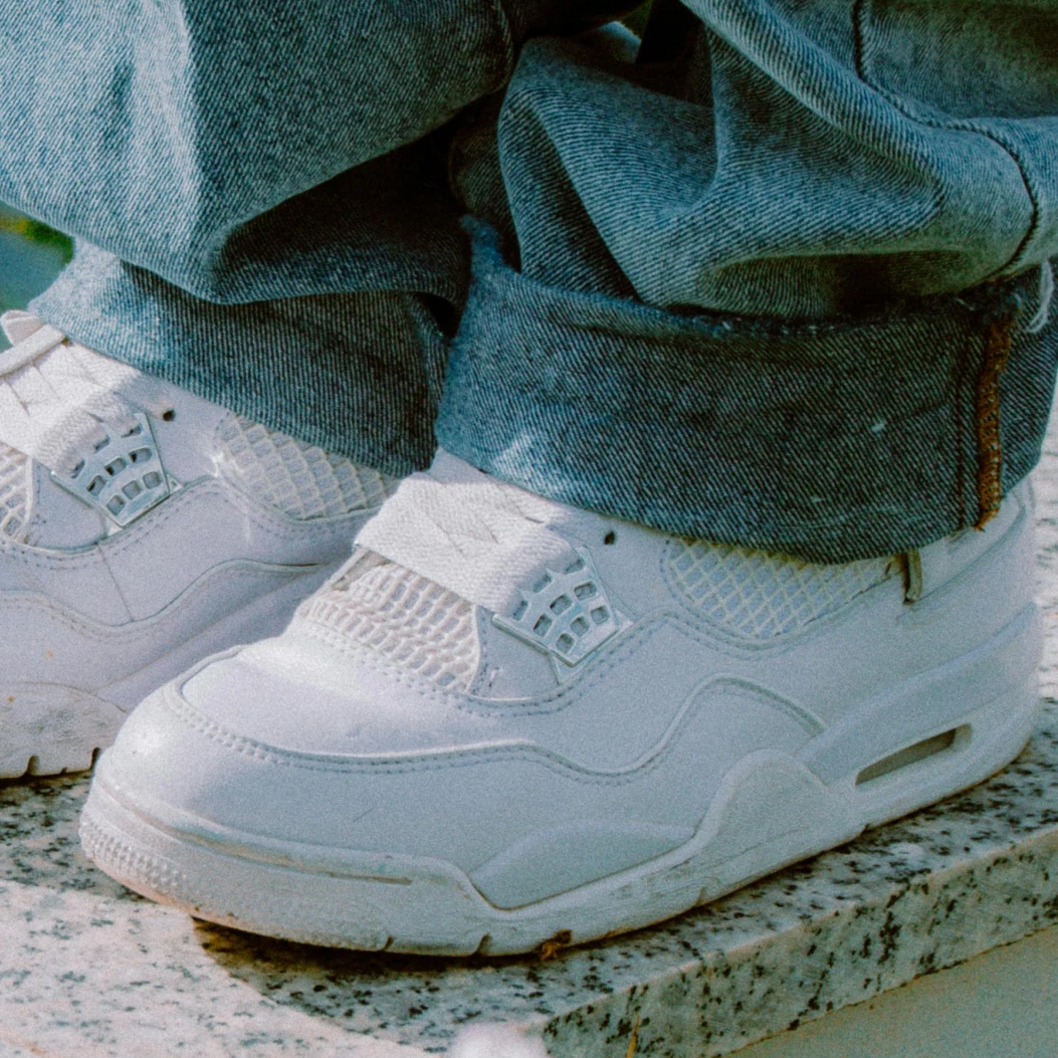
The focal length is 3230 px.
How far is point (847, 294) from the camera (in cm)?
92.4
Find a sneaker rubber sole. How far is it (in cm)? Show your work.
Pixel: (625, 900)
Opposite edges: (127, 887), (1020, 752)
Span in the image = sqrt((1020 - 127)^2 + (887 - 752)^2) = 903 px
Physical span: about 25.4 cm
Distance from the camera = focal length * physical span / span in the image = 3230 * 25.4 / 903 = 90.9 cm
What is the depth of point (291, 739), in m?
0.897
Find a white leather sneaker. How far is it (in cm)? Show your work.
Pixel: (561, 727)
Opposite edges: (88, 812), (1039, 637)
Span in the image = sqrt((1039 - 88)^2 + (812 - 637)^2) = 967 px
Physical span: about 27.4 cm
Distance from the camera = focal length * physical span / span in the image = 3230 * 27.4 / 967 = 91.5 cm
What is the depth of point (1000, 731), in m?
0.983
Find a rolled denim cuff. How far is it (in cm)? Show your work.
Pixel: (271, 353)
Opposite edges: (38, 296), (440, 395)
Span in the image = sqrt((440 - 38)^2 + (395 - 296)^2) = 414 px
Physical span: about 12.9 cm
Distance from the camera = focal length * physical span / span in the image = 3230 * 12.9 / 414 = 100.6 cm
